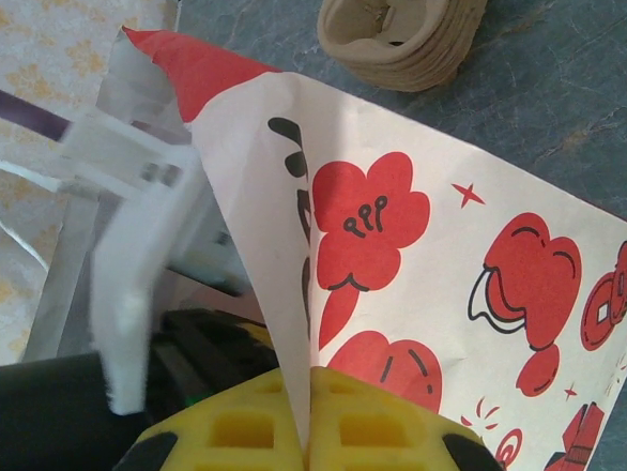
Q1. Estimate depth: the point at <260, 192>. Roughly is fine. Spell it out.
A1. eight centimetres

Q2. Between the point at <575, 89> and the point at <54, 13>, how far is it? Roughly is fine. Spell it out.
A2. sixty-seven centimetres

Q3. How far do you reckon the point at <331, 231> is from the point at <280, 61>? Roughly is fine. Spell it out.
A3. forty-two centimetres

Q4. quick check: the point at <331, 231> or the point at <575, 89> closer to cam?
A4. the point at <331, 231>

Q5. distance from the point at <499, 135> to the point at <260, 192>? Roughly is fine. Spell it out.
A5. twenty-nine centimetres

Q6. Where along the depth axis is the point at <499, 135>, counting from the camera? Roughly is fine. Spell it out.
A6. thirty-one centimetres

